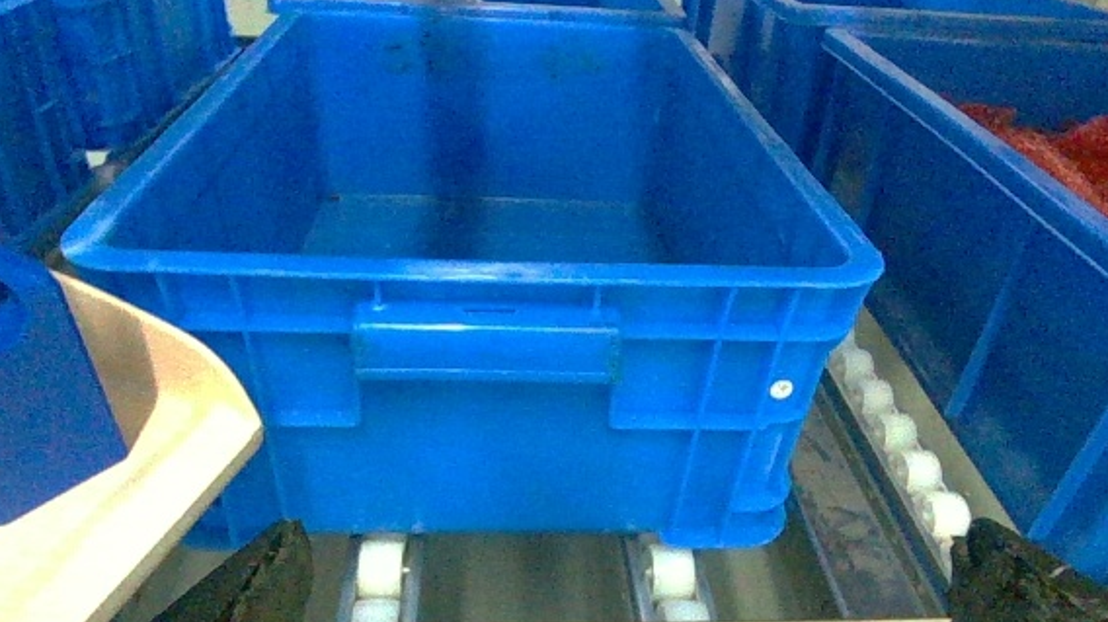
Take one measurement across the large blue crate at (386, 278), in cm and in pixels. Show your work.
Actual size ≈ 29.5 cm
Edge pixels: (88, 277), (870, 281)
Apparent size = √((870 − 88)² + (281 − 277)²) = 782 px
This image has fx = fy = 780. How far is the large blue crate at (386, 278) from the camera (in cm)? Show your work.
Depth = focal length × actual size ÷ apparent size = 780 × 29.5 ÷ 782 = 29.4 cm
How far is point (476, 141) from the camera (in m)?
0.679
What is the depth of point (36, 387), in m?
0.247
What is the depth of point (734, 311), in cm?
31.0
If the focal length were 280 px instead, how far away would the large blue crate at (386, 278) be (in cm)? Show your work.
Depth = focal length × actual size ÷ apparent size = 280 × 29.5 ÷ 782 = 10.6 cm
